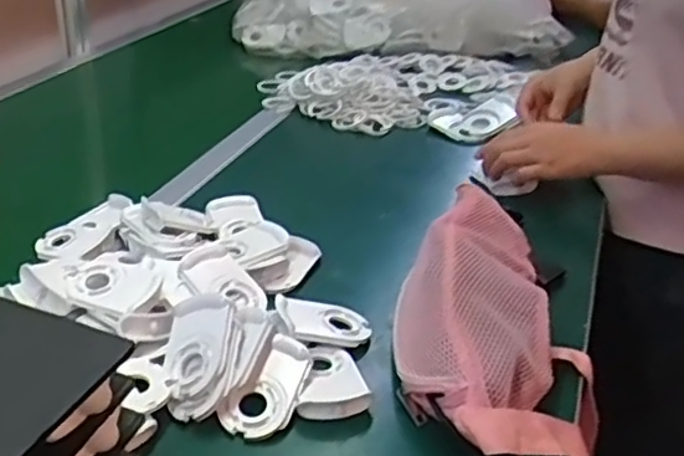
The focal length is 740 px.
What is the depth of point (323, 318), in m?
0.632
